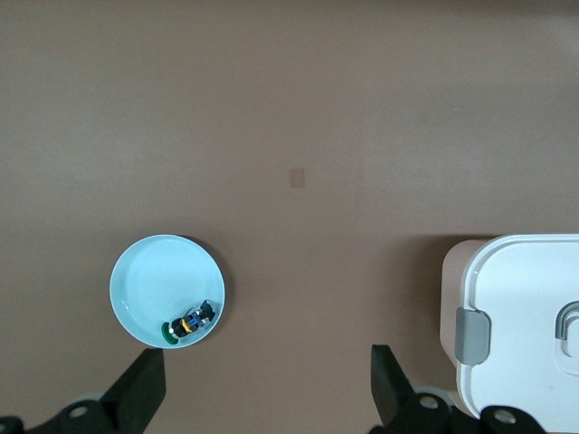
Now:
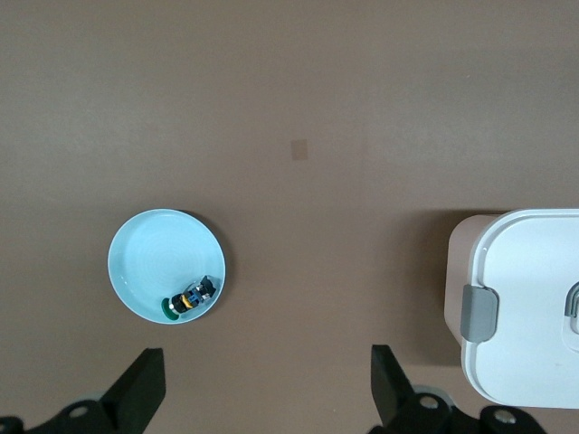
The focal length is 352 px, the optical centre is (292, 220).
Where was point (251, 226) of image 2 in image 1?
[251, 251]
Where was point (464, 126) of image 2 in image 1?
[454, 155]
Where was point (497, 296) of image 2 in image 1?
[489, 319]
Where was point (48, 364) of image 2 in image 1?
[45, 391]
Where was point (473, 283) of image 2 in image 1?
[465, 306]
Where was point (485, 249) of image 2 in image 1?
[476, 272]
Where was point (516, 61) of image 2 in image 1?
[499, 95]
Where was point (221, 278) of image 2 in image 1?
[220, 303]
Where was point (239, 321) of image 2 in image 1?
[238, 345]
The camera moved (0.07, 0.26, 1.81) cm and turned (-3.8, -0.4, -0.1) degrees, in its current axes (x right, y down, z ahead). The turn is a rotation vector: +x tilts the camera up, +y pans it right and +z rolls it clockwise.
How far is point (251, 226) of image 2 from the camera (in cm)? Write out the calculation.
In image 1: (251, 251)
Lens distortion: small
Without the rotation = (251, 251) rotated by (3.8, 0.4, 0.1) degrees = (254, 227)
Disparity in x = 254 - 251 = 3 px, too small to triangulate
Depth by eye ≈ 54.7 cm
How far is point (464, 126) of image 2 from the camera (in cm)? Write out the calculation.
In image 1: (454, 155)
Lens distortion: small
Without the rotation = (454, 155) rotated by (3.8, 0.4, 0.1) degrees = (460, 131)
Disparity in y = 131 - 126 = 5 px, too small to triangulate
Depth by eye ≈ 51.1 cm
